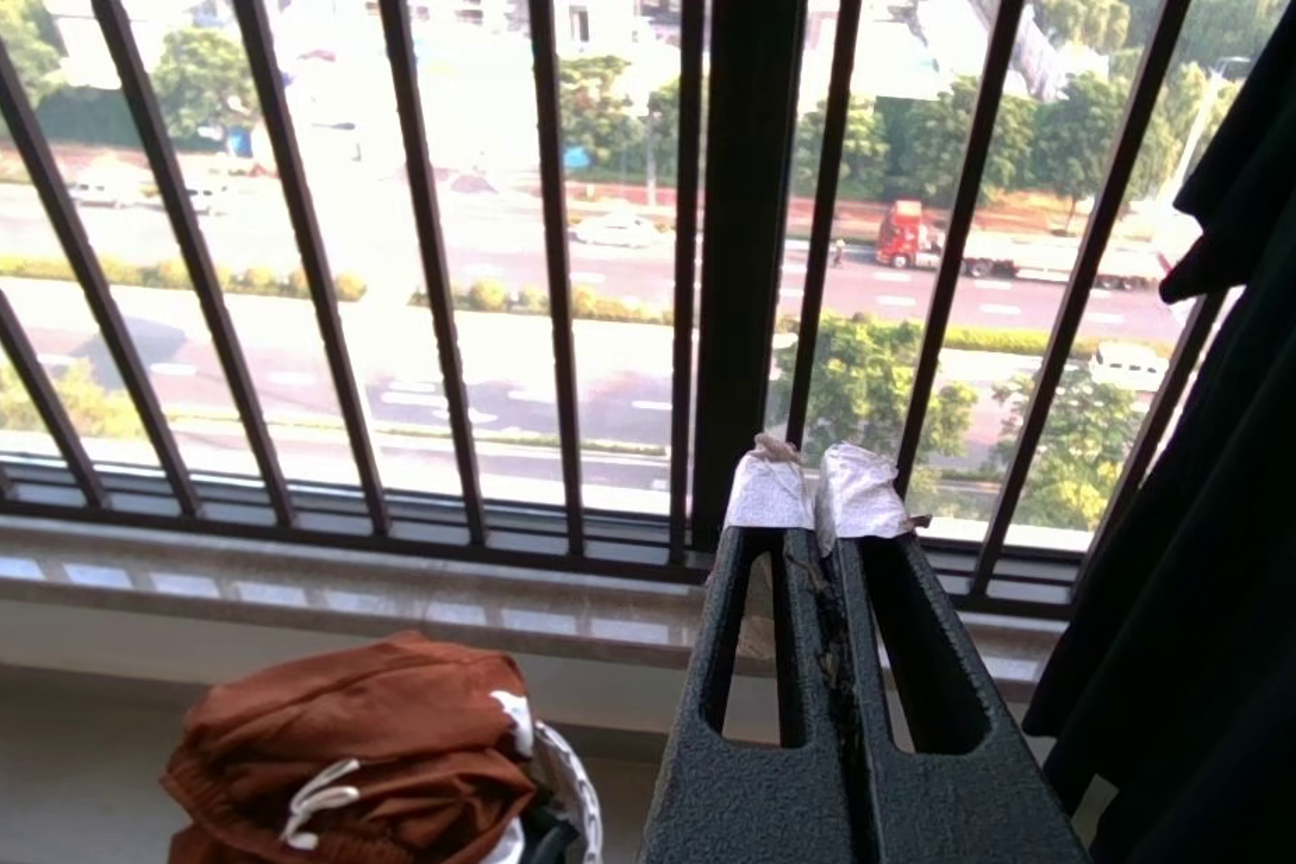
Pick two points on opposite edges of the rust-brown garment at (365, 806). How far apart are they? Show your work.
Actual size ≈ 27.0 cm
Edges: (185, 808), (525, 805)
Size in pixels = √((525 - 185)² + (808 - 805)²) = 340 px
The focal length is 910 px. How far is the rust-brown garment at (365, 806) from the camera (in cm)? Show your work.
Depth = focal length · actual size / size in pixels = 910 · 27.0 / 340 = 72.3 cm
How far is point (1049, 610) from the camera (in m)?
1.160
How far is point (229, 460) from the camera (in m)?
1.156
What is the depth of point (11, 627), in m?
1.259
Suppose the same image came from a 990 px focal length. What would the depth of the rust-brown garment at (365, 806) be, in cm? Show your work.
Depth = focal length · actual size / size in pixels = 990 · 27.0 / 340 = 78.6 cm
